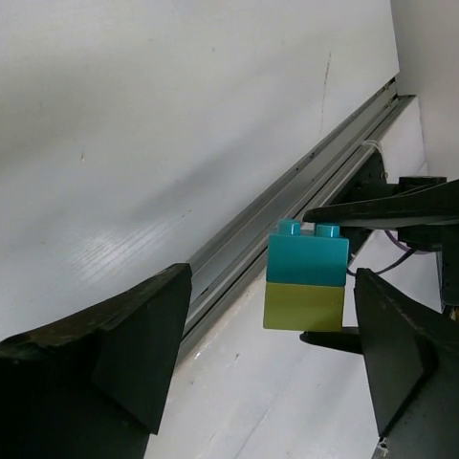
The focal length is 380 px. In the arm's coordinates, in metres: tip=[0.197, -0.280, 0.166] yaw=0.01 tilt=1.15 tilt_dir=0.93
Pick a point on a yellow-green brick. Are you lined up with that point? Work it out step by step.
Yellow-green brick: pixel (295, 306)
Where the gripper would land if it went straight down: (269, 274)
Offset right in the image ≈ 0.007 m
Offset up in the image ≈ -0.013 m
Image right, in the arm's axes = (cos(yaw), sin(yaw)) = (cos(0.01), sin(0.01)) = (1.000, 0.010)
Image up, in the arm's axes = (-sin(yaw), cos(yaw)) = (-0.010, 1.000)
Move = offset right * image right + offset up * image up = 0.007 * (1.000, 0.010) + (-0.013) * (-0.010, 1.000) = (0.007, -0.013) m
Goal = tip + move = (0.197, -0.280) + (0.007, -0.013) = (0.204, -0.293) m
Distance to move = sqrt(0.007^2 + (-0.013)^2) = 0.015 m
Lined up (within 0.02 m)? 0.015 < 0.02, so yes
